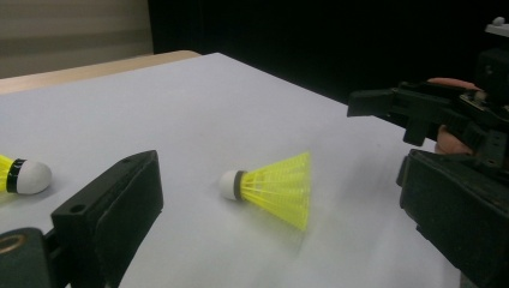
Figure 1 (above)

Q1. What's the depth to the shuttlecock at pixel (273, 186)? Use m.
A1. About 0.207 m

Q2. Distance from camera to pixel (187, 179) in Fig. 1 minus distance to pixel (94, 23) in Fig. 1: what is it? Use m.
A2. About -1.162 m

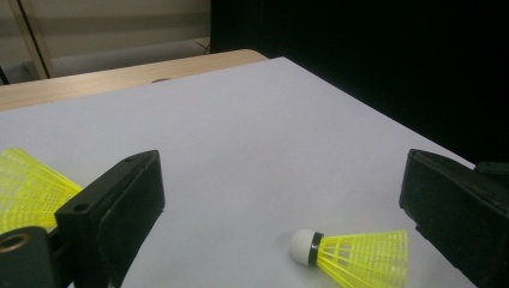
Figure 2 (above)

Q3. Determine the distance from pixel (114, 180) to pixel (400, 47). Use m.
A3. About 0.769 m

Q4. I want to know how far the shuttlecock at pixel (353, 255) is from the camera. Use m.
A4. About 0.180 m

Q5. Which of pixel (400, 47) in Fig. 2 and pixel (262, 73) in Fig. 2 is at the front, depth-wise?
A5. Pixel (262, 73) in Fig. 2

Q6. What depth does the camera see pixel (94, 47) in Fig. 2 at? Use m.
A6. About 1.372 m

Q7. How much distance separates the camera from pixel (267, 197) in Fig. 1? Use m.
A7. About 0.211 m

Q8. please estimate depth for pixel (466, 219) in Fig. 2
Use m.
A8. About 0.066 m

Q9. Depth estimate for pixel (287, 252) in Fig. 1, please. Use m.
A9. About 0.204 m

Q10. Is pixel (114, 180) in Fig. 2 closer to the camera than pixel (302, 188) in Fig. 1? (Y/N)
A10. Y

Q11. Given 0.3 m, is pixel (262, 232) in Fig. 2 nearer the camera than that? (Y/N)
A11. Y

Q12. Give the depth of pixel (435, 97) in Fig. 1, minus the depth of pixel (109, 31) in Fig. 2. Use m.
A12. -1.148 m

